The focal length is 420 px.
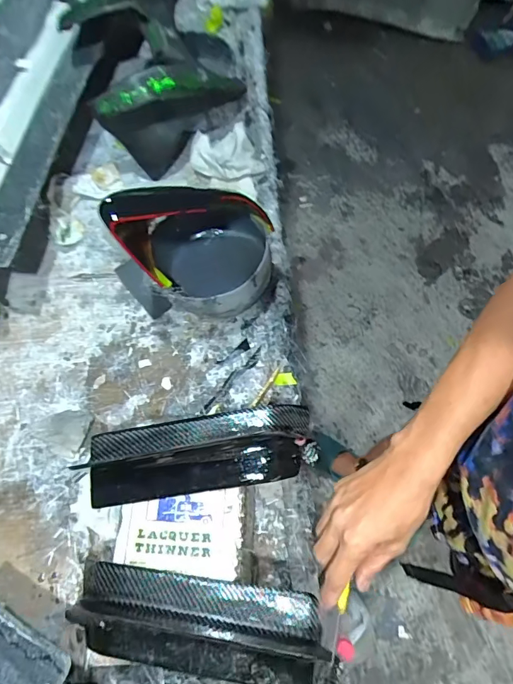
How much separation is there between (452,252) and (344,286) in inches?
15.64

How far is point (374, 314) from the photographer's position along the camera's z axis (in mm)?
1438

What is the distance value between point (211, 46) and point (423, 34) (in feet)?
4.246

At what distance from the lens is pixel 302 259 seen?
1.467 m

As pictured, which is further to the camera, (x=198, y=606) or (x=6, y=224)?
(x=6, y=224)

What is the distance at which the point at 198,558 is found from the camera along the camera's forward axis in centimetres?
48.9

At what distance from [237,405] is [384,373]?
0.869 meters

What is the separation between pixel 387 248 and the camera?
1520 mm

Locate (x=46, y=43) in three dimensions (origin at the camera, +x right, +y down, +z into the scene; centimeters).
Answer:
(-33.4, -47.6, 67.7)

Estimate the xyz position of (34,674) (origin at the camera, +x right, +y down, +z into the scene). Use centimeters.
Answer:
(-24.4, 36.7, 46.2)

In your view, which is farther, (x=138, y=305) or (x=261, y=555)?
(x=138, y=305)

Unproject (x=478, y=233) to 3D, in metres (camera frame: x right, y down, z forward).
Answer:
(0.775, -0.377, 1.495)

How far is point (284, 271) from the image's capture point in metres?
0.707

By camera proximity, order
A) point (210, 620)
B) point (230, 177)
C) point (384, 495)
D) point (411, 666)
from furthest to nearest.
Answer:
point (411, 666) → point (230, 177) → point (210, 620) → point (384, 495)

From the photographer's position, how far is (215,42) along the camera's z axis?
2.590ft

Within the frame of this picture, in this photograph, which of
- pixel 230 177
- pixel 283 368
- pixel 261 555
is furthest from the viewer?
pixel 230 177

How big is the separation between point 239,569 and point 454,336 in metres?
1.178

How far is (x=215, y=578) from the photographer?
480 millimetres

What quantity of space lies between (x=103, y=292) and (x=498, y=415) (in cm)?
60.0

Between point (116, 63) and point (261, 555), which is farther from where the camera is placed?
point (116, 63)

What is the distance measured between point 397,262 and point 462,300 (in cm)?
24.7

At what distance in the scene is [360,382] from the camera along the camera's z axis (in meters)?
1.386

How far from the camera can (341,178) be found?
1.613 m
